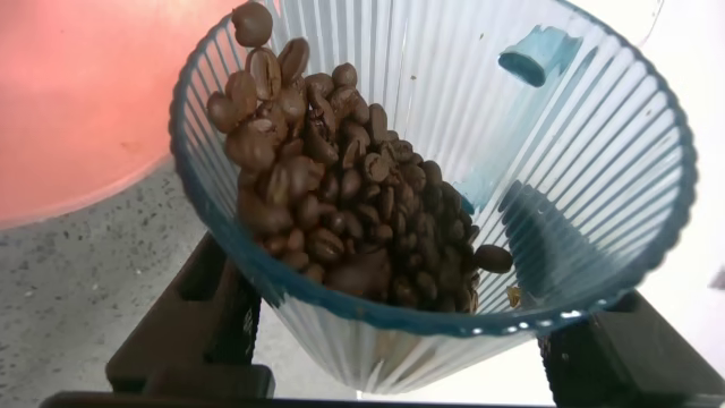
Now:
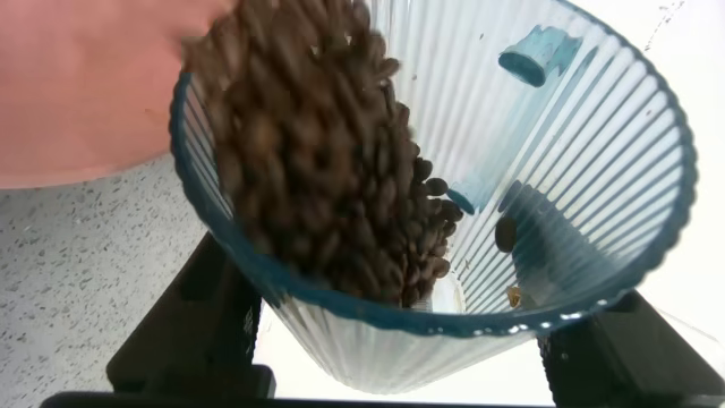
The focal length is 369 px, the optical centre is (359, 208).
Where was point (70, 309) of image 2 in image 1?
hidden
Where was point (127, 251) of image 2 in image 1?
hidden
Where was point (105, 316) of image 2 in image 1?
hidden
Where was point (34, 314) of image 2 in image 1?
hidden
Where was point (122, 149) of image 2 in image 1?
[96, 181]
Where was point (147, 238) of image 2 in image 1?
hidden
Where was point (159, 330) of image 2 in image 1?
on the gripper
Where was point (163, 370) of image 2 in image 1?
on the gripper
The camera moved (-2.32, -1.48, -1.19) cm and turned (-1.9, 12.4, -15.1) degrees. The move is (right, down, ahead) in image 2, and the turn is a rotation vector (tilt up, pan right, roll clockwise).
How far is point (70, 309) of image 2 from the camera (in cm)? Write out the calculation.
Same point in image 1: hidden, so can't triangulate
Estimated depth ≈ 19.7 cm
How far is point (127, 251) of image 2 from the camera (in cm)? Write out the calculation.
Same point in image 1: hidden, so can't triangulate
Estimated depth ≈ 21.6 cm
